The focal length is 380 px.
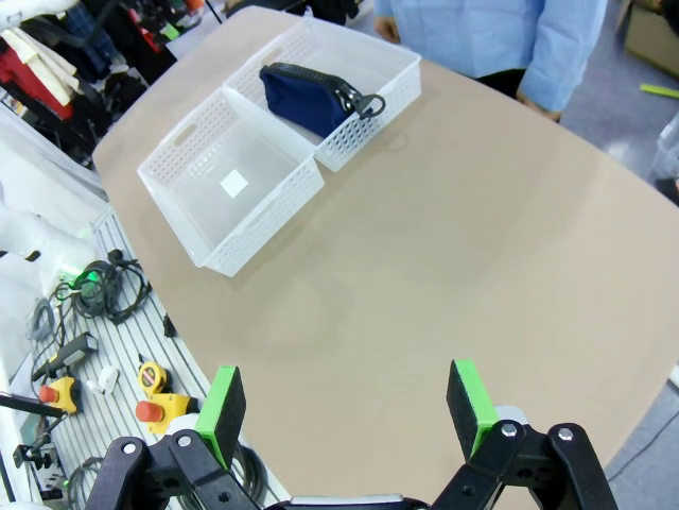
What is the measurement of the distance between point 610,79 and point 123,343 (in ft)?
7.326

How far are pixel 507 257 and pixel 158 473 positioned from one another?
1.372 feet

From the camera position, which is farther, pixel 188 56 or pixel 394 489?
pixel 188 56

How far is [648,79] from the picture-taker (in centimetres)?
134.6

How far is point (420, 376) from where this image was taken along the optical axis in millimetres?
406

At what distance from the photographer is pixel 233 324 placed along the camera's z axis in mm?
510

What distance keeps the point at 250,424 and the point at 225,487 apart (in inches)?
15.76

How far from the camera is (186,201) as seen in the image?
2.087ft

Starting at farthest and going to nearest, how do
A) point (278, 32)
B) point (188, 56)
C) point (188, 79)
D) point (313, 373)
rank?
point (188, 56) → point (188, 79) → point (278, 32) → point (313, 373)

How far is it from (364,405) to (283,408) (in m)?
0.101

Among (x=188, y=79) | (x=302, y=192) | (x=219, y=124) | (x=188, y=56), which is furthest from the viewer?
(x=188, y=56)

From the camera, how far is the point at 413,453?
376mm

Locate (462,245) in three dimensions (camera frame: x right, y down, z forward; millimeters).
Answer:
(147, -20, 448)

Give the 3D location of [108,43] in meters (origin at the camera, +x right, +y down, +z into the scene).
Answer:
(-1.102, -1.044, 1.391)

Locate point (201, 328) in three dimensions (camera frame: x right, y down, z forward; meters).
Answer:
(-0.200, 0.096, 0.527)

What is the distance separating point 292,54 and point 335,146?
0.969 ft

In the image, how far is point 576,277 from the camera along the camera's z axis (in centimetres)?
38.5

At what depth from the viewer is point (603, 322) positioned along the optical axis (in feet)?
1.167

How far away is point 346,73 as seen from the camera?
628 millimetres

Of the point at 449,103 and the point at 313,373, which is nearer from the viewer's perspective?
the point at 313,373

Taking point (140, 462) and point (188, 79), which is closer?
point (140, 462)

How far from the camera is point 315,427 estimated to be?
16.57 inches

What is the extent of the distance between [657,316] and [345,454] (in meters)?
0.395
